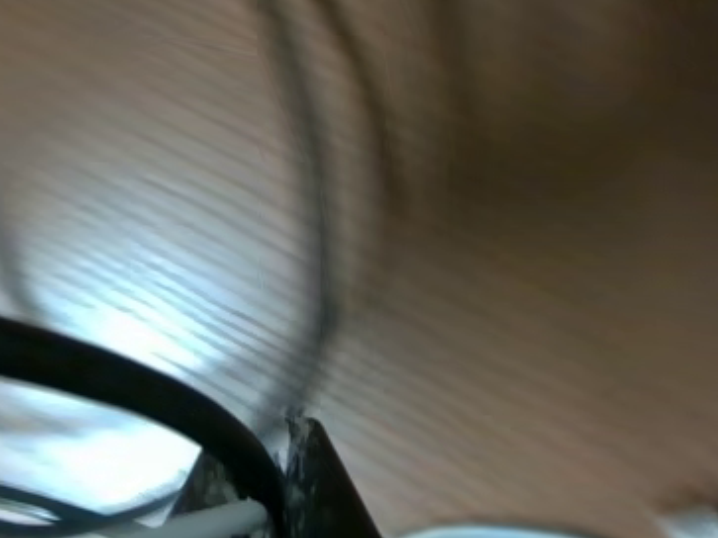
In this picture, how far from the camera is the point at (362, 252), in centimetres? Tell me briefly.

15.1 centimeters from the camera.

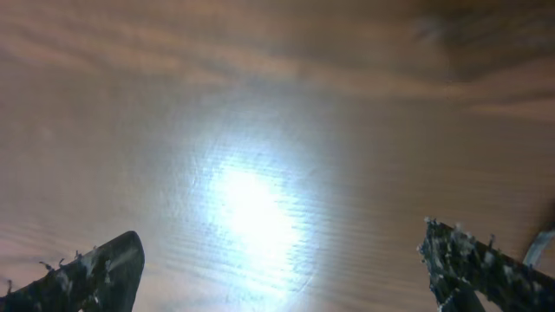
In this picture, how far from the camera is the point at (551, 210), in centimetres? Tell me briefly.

18.3 centimeters from the camera.

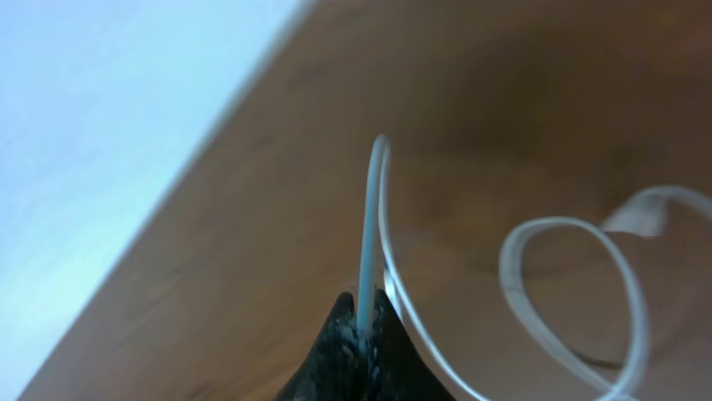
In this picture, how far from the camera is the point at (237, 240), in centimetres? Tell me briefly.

43.0 centimeters from the camera.

